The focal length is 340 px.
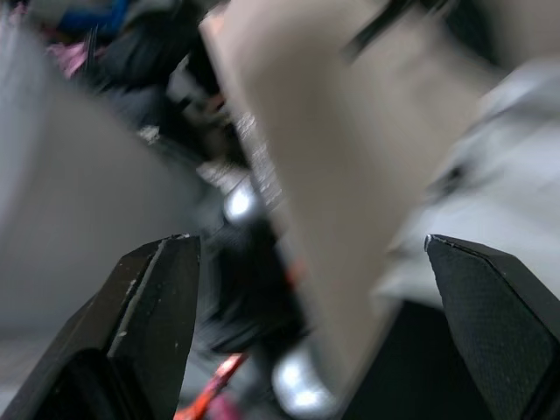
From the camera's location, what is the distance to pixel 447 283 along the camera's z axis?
9.3 cm

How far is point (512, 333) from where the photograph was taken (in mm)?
65

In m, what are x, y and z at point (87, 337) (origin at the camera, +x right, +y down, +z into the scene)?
(-0.033, 0.021, 0.057)

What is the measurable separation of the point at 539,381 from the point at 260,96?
30.6 centimetres

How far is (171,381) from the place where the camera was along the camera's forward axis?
0.229 feet

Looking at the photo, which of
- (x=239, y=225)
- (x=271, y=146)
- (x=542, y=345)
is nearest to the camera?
(x=542, y=345)

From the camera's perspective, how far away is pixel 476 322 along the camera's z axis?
0.258ft

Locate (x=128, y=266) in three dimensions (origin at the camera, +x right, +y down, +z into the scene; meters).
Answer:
(-0.033, 0.012, 0.072)

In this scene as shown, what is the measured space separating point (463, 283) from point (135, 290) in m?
0.07

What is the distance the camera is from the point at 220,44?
395 millimetres

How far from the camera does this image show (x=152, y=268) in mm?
70

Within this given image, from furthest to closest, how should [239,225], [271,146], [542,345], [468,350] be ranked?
[239,225] > [271,146] > [468,350] > [542,345]

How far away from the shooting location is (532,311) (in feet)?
0.20

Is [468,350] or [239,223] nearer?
[468,350]

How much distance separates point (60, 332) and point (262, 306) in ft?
1.03

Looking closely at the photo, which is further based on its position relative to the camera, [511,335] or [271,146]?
[271,146]

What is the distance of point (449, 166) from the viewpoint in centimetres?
20.9

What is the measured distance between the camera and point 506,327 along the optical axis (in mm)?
67

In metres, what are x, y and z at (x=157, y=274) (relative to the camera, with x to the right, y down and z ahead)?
(-0.026, 0.013, 0.070)

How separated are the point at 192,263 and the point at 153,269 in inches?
0.80

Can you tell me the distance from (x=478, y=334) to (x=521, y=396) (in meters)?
0.02

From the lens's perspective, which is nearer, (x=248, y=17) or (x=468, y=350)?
(x=468, y=350)

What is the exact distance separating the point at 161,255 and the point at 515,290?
0.07 meters
